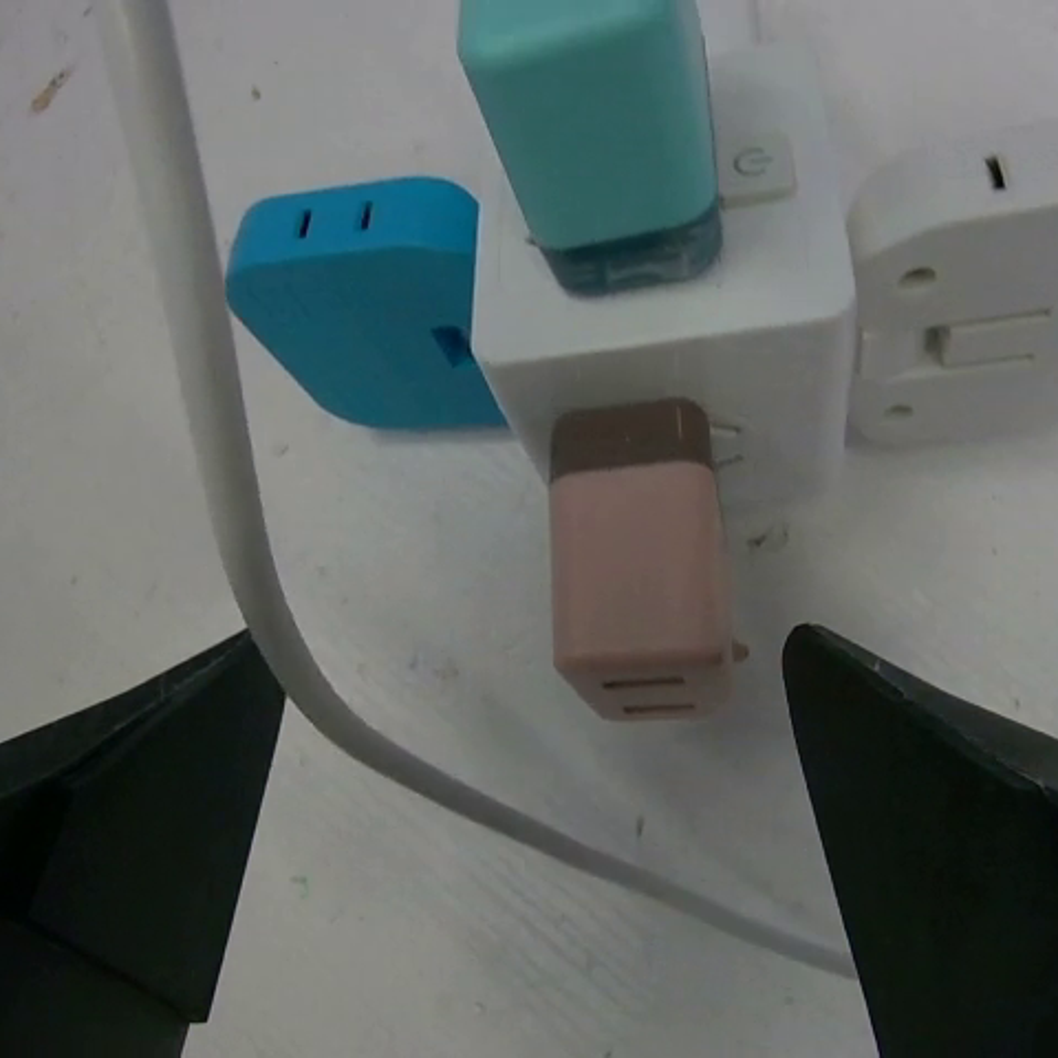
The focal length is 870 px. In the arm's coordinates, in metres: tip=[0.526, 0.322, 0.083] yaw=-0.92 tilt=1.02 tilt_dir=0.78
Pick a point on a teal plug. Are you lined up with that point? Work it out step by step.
Teal plug: pixel (591, 89)
Spot straight below the gripper: (588, 648)
Error right in the picture ≈ 0.019 m
Error up in the picture ≈ 0.065 m
Picture right, in the arm's axes = (cos(yaw), sin(yaw)) = (cos(-0.92), sin(-0.92)) = (0.606, -0.796)
Picture up, in the arm's axes = (-sin(yaw), cos(yaw)) = (0.796, 0.606)
Move = error right × picture right + error up × picture up = 0.019 × (0.606, -0.796) + 0.065 × (0.796, 0.606) = (0.063, 0.024) m
Target = tip + move = (0.526, 0.322) + (0.063, 0.024) = (0.589, 0.346) m
Distance to move = √(0.063² + 0.024²) = 0.067 m
Lined up (within 0.02 m)? 0.067 ≥ 0.02, so no
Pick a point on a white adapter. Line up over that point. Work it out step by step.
White adapter: pixel (1041, 263)
Spot straight below the gripper: (588, 648)
Error right in the picture ≈ 0.082 m
Error up in the picture ≈ 0.058 m
Picture right, in the arm's axes = (cos(yaw), sin(yaw)) = (cos(-0.92), sin(-0.92)) = (0.606, -0.796)
Picture up, in the arm's axes = (-sin(yaw), cos(yaw)) = (0.796, 0.606)
Move = error right × picture right + error up × picture up = 0.082 × (0.606, -0.796) + 0.058 × (0.796, 0.606) = (0.096, -0.030) m
Target = tip + move = (0.526, 0.322) + (0.096, -0.030) = (0.622, 0.292) m
Distance to move = √(0.096² + (-0.030)²) = 0.101 m
Lined up already (within 0.02 m)? 0.101 ≥ 0.02, so no
